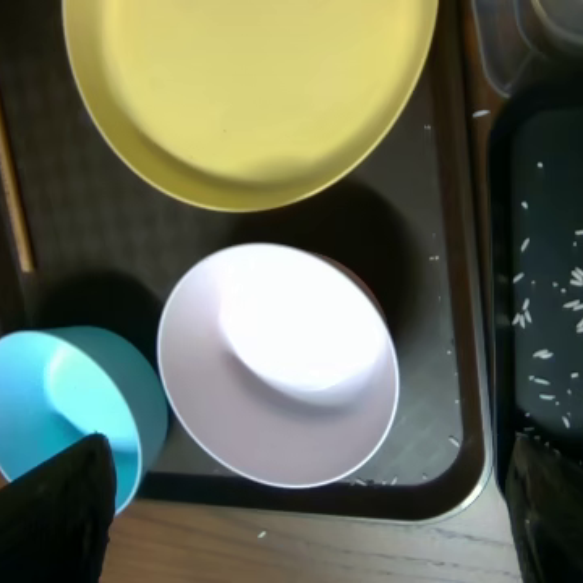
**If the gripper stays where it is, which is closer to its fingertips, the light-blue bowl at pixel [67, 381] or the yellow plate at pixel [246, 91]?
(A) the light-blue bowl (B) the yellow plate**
(B)

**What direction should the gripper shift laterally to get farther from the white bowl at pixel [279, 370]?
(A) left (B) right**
(B)

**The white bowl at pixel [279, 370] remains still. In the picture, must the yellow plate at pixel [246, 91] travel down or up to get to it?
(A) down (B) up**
(A)

